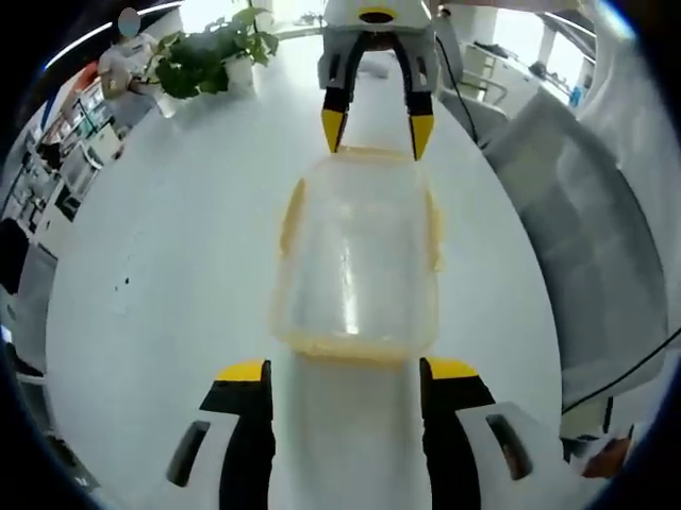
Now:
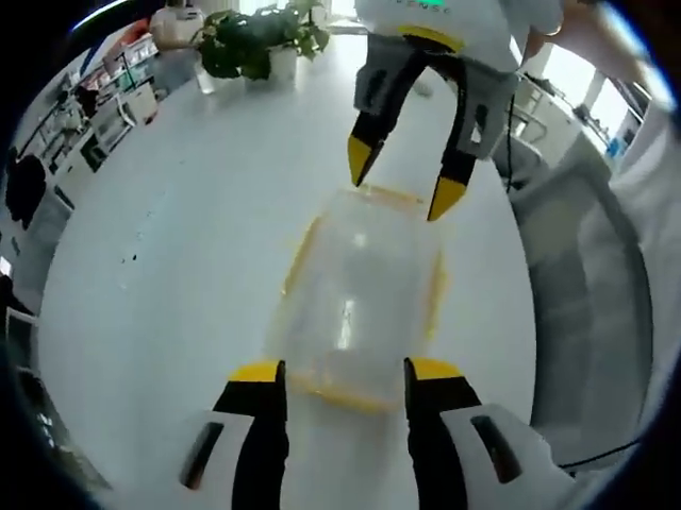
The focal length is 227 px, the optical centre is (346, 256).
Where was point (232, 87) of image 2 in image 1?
[193, 106]
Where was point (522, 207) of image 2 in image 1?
[497, 159]
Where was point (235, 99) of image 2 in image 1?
[198, 116]
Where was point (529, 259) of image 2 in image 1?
[514, 203]
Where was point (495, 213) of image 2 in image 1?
[471, 165]
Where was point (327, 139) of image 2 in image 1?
[296, 130]
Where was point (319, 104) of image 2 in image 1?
[282, 102]
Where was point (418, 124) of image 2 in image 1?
[380, 102]
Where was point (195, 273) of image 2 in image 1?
[189, 278]
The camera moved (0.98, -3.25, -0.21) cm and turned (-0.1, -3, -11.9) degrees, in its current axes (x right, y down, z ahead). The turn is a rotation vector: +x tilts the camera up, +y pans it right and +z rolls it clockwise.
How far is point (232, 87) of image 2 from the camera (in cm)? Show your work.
In image 1: (193, 106)
Lens distortion: too large to triangulate
Estimated depth: about 50.3 cm
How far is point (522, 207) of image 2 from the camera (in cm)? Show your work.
In image 1: (497, 159)
Lens distortion: too large to triangulate
Estimated depth: about 28.9 cm
